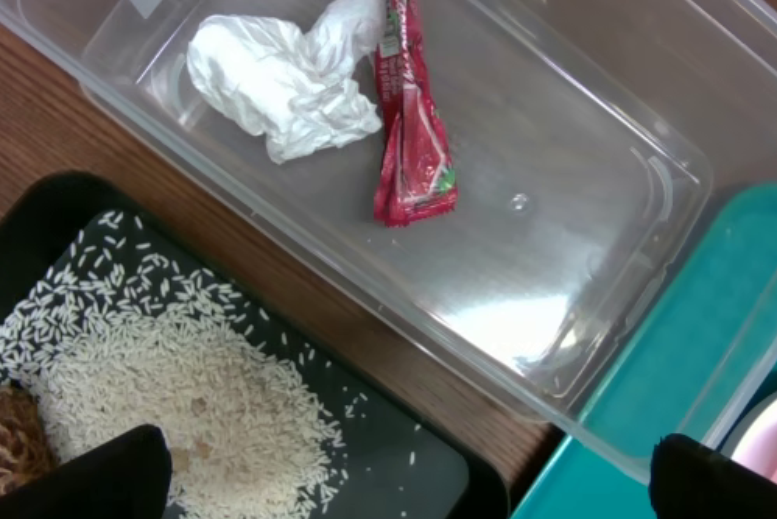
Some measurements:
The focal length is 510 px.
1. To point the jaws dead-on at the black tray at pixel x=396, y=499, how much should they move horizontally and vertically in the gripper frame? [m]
left by 0.008 m, then down by 0.157 m
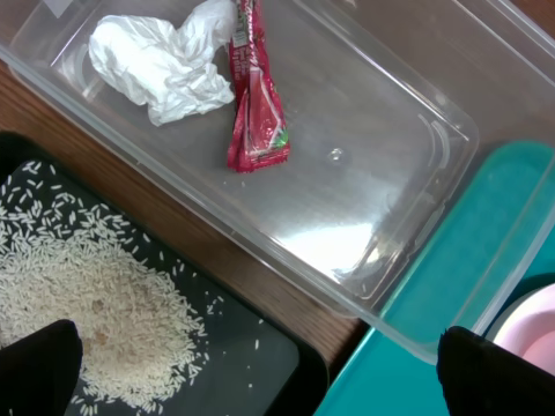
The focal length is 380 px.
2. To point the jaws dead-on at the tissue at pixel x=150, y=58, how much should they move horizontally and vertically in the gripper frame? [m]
left by 0.064 m, then up by 0.055 m
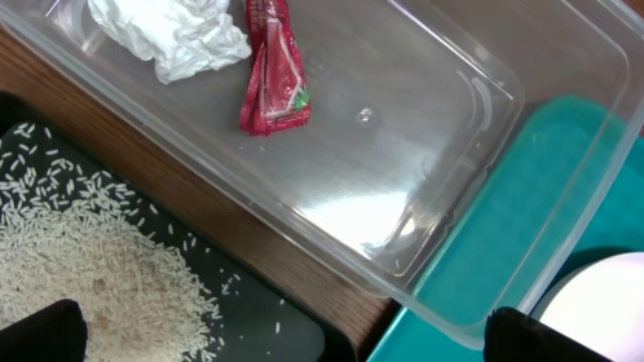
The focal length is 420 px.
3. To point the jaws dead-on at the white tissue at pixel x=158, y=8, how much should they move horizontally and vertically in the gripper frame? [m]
left by 0.068 m, then up by 0.055 m
